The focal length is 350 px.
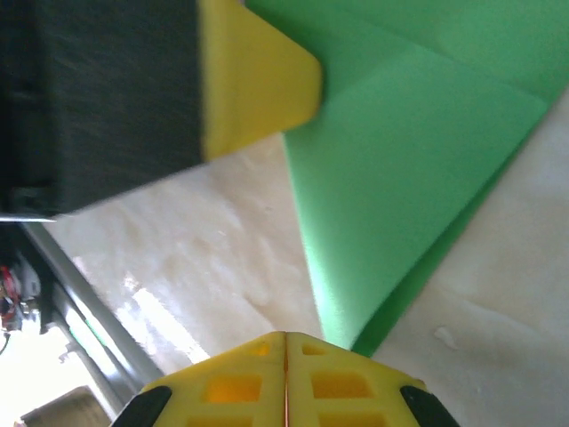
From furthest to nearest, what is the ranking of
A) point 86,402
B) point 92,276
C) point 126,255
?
1. point 86,402
2. point 92,276
3. point 126,255

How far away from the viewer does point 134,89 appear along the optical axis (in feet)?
0.231

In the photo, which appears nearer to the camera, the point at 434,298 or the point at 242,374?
the point at 242,374

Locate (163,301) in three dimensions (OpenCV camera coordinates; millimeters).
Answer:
(-61, 42, 175)

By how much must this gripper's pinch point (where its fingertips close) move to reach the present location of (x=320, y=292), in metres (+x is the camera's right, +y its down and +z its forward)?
(0.011, -0.011, 0.021)

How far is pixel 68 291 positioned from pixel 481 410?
26.7cm

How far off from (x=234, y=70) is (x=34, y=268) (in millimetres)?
278

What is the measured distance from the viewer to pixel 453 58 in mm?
78

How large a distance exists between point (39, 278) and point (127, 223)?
0.464 ft

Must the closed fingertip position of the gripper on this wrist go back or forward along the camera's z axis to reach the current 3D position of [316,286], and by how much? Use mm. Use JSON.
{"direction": "forward", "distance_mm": 21}

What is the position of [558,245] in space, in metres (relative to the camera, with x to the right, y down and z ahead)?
(0.058, 0.006, 0.074)

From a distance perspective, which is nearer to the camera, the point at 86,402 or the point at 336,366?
the point at 336,366

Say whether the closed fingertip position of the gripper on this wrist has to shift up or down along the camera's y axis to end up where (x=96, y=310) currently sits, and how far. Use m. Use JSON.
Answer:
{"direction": "down", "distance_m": 0.026}

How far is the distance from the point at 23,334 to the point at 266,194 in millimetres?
345

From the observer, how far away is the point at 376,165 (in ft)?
0.309

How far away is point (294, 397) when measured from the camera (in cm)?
6.1

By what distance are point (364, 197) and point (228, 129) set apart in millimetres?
43

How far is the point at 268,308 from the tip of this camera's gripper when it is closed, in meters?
0.038

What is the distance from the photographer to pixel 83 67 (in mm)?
68

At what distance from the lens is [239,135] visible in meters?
0.080

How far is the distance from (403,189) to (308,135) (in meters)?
0.033

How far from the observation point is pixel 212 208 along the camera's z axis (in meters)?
0.140

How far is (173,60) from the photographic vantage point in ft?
0.229

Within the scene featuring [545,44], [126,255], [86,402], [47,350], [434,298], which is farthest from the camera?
[47,350]

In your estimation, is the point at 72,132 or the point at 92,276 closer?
the point at 72,132

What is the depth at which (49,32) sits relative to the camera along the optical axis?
0.065 meters

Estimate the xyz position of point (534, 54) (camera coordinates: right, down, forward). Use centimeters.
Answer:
(5.0, -3.3, 7.0)
